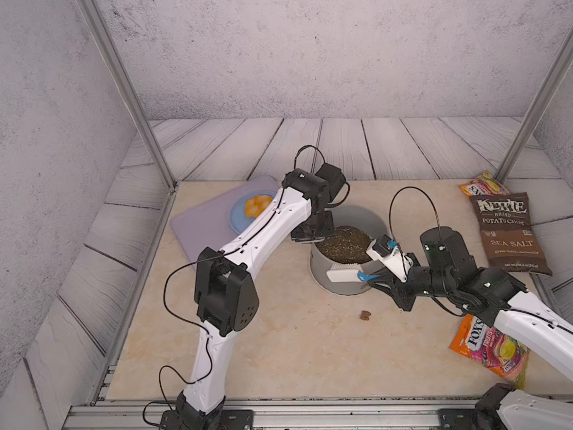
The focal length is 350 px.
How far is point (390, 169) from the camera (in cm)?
123.3
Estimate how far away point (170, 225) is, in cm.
111.0
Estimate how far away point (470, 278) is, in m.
0.584
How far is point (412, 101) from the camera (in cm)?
103.3
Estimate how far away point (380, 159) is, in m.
1.200
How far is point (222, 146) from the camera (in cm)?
115.7
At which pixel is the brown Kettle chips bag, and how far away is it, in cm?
(512, 246), 103.0 cm
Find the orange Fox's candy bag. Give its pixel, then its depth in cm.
(485, 185), 117.5 cm
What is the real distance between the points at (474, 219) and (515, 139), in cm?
29.3
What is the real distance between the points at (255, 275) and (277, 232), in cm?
7.9
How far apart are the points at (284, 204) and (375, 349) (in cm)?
48.3
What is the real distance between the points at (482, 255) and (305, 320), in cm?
56.2
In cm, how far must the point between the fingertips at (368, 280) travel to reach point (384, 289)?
4.3
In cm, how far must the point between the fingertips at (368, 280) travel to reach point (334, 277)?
10.0
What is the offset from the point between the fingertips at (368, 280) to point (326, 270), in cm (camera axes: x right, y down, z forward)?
-9.0, -0.8, 7.0
